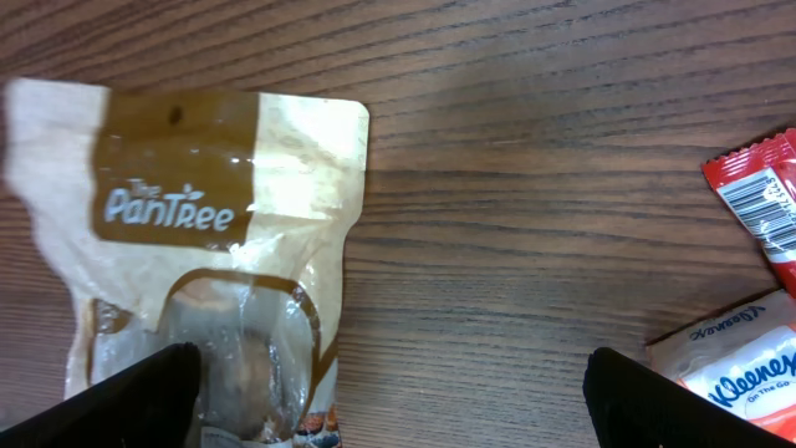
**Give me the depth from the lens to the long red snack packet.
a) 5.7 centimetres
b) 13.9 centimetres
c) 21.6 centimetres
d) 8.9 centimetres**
b

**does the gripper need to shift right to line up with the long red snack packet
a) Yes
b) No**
a

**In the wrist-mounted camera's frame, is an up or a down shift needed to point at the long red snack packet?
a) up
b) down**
a

